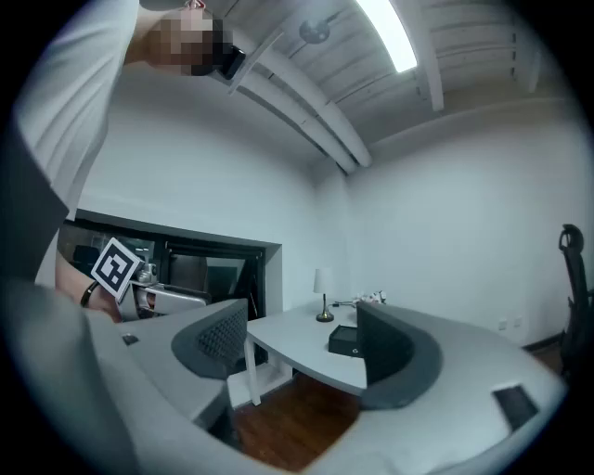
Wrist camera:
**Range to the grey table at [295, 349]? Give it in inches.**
21.3 in.

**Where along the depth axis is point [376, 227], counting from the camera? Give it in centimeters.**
143.2 cm.

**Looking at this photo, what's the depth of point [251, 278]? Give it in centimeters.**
140.6 cm.

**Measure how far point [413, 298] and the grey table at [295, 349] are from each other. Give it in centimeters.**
124.8 cm.

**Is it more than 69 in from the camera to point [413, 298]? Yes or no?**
No.

